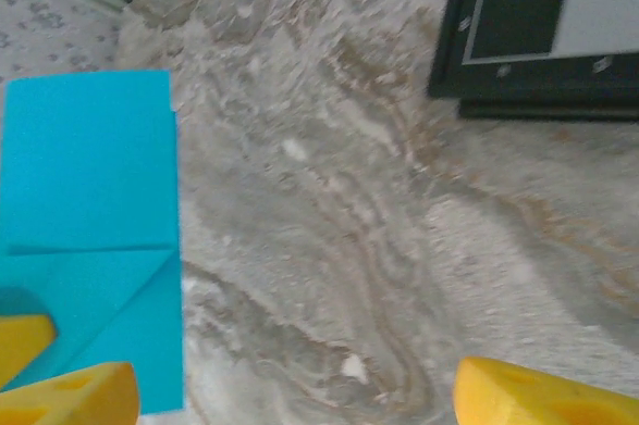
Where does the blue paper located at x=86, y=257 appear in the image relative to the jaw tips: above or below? Above
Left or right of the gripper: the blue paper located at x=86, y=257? Left
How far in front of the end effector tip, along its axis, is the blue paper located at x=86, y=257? 131 millimeters
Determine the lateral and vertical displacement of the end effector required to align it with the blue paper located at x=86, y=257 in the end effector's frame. 113 millimeters left; 45 millimeters down
